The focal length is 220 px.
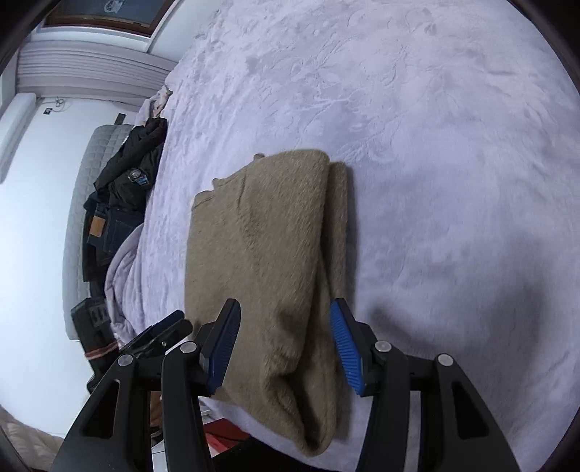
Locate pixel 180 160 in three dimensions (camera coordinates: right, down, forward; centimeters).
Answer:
(-24.7, -20.5, 45.9)

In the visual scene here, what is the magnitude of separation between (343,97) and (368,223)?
5.03 inches

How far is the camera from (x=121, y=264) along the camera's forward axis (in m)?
0.82

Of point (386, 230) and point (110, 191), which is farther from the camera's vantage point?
point (110, 191)

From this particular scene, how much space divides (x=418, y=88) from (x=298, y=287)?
0.596 feet

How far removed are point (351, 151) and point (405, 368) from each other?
0.16 m

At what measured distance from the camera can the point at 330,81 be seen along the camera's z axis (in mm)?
184

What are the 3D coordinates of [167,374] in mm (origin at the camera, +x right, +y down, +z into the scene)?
(-42, 45, 62)

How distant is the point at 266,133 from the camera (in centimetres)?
25.5

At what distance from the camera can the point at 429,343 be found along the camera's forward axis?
0.365 feet

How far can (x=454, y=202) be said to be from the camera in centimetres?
10.8

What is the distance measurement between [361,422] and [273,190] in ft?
0.68

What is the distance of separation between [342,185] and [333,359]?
127 millimetres

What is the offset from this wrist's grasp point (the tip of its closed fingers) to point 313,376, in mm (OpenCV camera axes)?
(20, 59, 16)

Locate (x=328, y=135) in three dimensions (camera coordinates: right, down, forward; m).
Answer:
(0.040, -0.103, 0.186)

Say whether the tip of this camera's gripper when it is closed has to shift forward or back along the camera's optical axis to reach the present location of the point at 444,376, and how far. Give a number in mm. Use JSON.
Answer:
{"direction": "back", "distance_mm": 72}

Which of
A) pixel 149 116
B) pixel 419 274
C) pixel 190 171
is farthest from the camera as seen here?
pixel 149 116

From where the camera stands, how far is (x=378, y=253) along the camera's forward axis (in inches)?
5.77

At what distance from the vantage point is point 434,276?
0.12 meters

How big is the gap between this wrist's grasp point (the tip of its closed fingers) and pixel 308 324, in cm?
3.4

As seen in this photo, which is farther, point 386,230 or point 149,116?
point 149,116

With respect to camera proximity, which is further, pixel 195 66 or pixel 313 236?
pixel 195 66

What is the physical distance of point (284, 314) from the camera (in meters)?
0.15

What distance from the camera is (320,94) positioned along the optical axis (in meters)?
0.20

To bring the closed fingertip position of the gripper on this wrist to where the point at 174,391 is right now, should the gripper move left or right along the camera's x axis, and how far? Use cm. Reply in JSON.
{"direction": "left", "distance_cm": 3.7}

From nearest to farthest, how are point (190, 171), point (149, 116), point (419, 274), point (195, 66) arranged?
point (419, 274), point (190, 171), point (195, 66), point (149, 116)

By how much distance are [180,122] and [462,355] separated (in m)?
0.75
